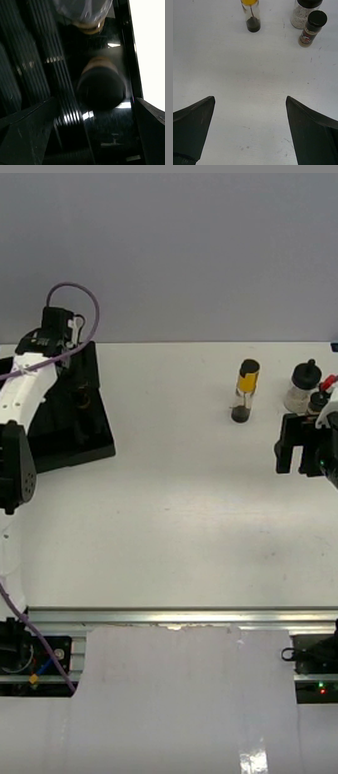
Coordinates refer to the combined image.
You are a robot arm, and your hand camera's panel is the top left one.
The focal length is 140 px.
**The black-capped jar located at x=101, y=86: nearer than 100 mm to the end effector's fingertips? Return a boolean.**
True

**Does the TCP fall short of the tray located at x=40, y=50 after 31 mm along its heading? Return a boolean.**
True

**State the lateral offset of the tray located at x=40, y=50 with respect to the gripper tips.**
Left by 77 mm

